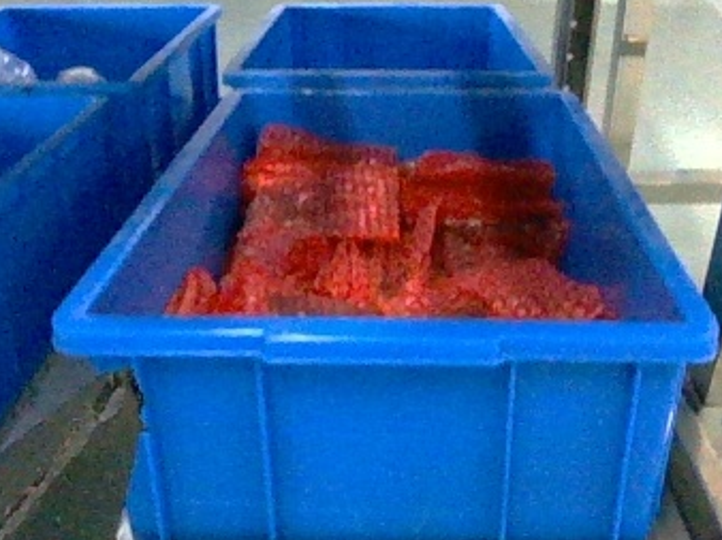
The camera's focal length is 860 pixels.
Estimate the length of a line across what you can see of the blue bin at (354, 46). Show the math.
Real span: about 34.4 cm
Edges: (248, 46), (532, 46)
Span in pixels = 532 - 248 = 284 px
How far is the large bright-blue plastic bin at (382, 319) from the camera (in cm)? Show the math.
Real span: about 34.4 cm
Edges: (56, 319), (712, 319)
Span in pixels = 712 - 56 = 656 px
Distance = focal length * real span / span in pixels = 860 * 34.4 / 656 = 45.1 cm
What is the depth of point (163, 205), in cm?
59.7
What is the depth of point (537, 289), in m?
0.617
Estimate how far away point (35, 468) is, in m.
0.080
